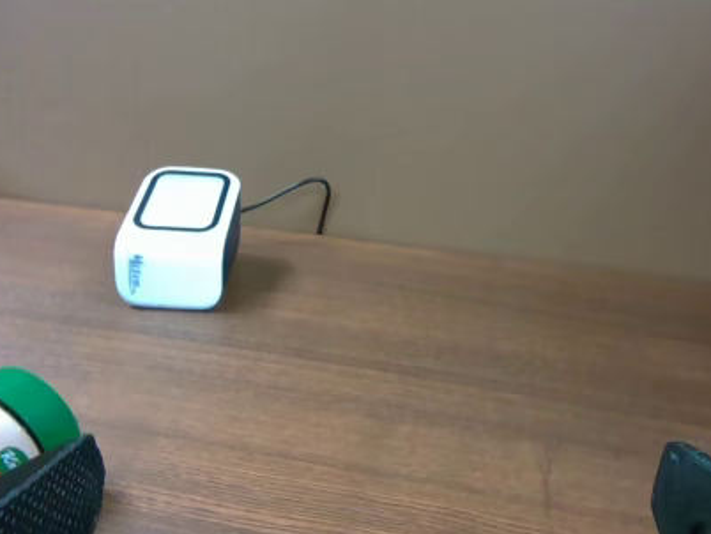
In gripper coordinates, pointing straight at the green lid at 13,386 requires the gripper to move down.
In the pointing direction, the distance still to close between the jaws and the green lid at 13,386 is 16.1 cm.
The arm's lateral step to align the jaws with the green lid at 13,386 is 18.5 cm left.
